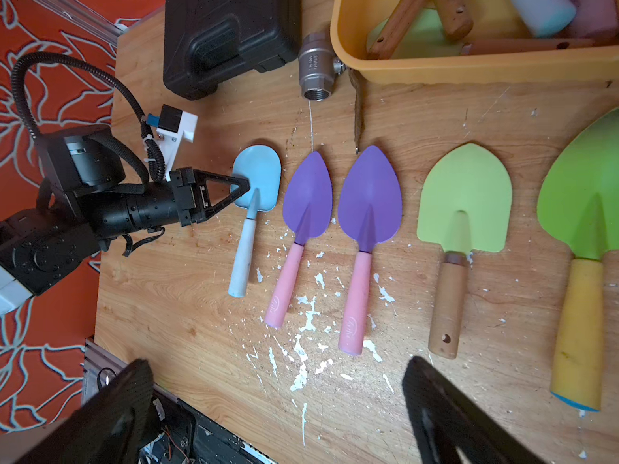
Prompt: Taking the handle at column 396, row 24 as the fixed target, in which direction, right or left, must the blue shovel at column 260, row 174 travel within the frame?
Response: right

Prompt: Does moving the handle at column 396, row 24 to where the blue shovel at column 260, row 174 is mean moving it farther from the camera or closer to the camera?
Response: farther

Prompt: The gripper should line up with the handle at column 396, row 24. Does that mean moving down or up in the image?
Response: up

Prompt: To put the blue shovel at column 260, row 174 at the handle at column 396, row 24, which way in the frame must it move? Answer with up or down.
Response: up

